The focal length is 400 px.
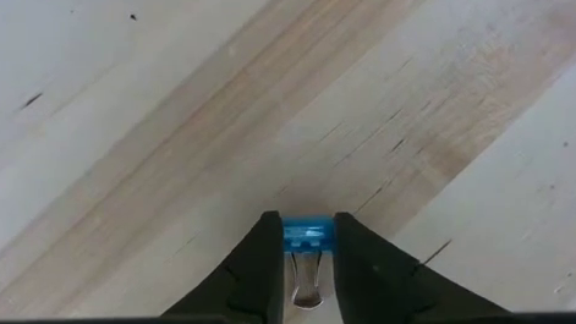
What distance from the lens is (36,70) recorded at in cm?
11.8

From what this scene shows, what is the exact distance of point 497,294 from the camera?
118 mm

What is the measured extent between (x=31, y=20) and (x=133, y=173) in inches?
2.25

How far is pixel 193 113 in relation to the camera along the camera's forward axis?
0.118 meters

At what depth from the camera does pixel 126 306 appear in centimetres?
11.4

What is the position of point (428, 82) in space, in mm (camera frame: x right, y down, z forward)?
(42, -24, 122)

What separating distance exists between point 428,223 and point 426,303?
0.192ft

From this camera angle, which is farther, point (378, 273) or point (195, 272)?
point (195, 272)

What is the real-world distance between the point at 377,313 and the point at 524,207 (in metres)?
0.072

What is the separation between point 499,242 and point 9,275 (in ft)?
0.474

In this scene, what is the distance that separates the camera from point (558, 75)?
0.405 feet

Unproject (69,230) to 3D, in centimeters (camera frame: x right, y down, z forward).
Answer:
(-6.4, 2.0, 11.5)

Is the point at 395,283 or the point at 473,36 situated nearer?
the point at 395,283

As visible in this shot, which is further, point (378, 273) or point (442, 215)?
point (442, 215)

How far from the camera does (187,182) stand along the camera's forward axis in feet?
0.382

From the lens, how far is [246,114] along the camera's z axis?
0.389ft

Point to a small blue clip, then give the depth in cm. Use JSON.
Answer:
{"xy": [305, 235], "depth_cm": 10.8}

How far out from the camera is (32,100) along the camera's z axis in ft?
0.384
